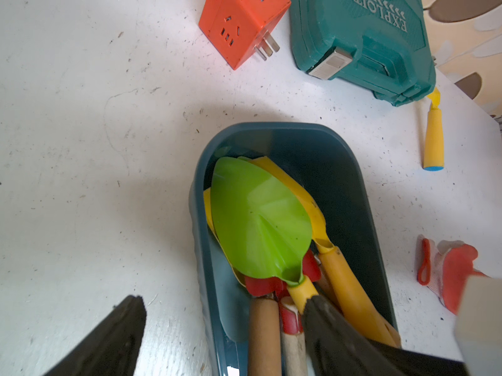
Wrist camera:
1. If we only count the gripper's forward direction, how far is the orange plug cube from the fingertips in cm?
18.0 centimetres
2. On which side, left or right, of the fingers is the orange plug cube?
right
